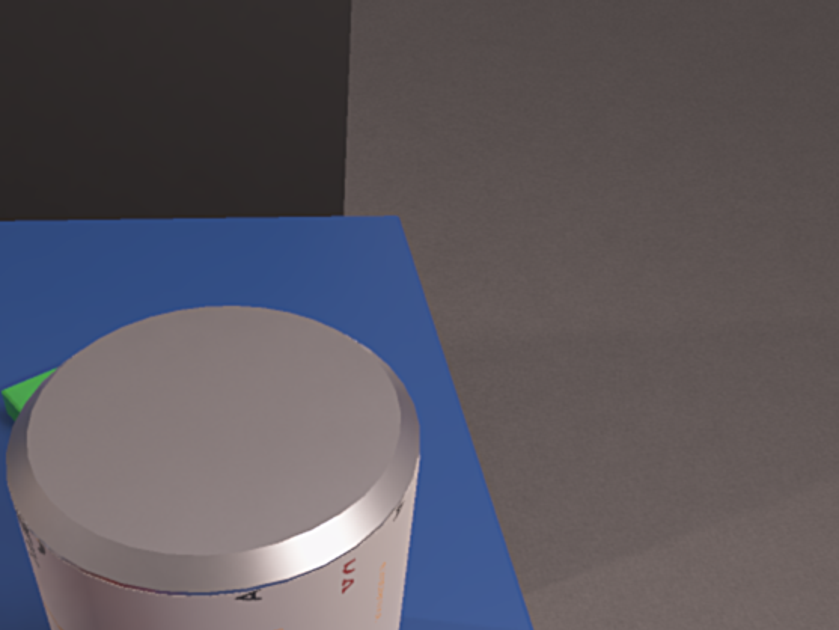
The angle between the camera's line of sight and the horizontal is 36 deg.
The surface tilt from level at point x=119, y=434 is 0 deg.
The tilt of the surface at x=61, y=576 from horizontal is 90 deg.
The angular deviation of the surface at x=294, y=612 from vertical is 0 deg.
